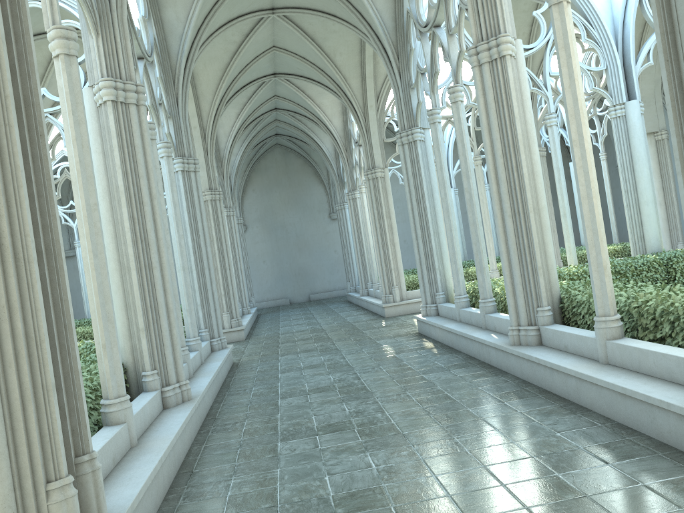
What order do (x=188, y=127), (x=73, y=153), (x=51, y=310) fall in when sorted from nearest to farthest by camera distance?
(x=51, y=310) → (x=73, y=153) → (x=188, y=127)

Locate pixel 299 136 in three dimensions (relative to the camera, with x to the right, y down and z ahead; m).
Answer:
(-1.77, -5.01, 24.73)

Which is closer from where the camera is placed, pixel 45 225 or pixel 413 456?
pixel 45 225

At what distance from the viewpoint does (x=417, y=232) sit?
11810 millimetres

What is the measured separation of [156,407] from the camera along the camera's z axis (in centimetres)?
626

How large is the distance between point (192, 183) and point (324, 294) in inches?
704

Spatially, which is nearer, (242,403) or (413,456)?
(413,456)

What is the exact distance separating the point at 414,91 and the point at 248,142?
12806 millimetres

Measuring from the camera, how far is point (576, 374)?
18.1ft

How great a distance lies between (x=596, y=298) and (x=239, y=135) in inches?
664

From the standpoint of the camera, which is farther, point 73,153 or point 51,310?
point 73,153

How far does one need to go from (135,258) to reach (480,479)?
170 inches

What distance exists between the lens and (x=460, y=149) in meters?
8.97

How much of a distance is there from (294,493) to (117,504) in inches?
51.2

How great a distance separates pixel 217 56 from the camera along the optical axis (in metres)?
14.9

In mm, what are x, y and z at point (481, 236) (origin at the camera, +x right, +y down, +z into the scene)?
(2105, -308, 8954)

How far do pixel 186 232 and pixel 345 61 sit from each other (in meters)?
7.10

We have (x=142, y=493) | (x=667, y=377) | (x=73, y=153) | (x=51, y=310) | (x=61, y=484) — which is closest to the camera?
(x=61, y=484)

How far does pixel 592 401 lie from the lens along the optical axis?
17.7 feet

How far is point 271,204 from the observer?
94.4 ft

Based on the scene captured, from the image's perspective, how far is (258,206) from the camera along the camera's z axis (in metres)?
28.7

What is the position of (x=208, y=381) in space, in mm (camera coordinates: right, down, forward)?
(-1796, 1679, 7982)

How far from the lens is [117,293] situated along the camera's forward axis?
6700 millimetres
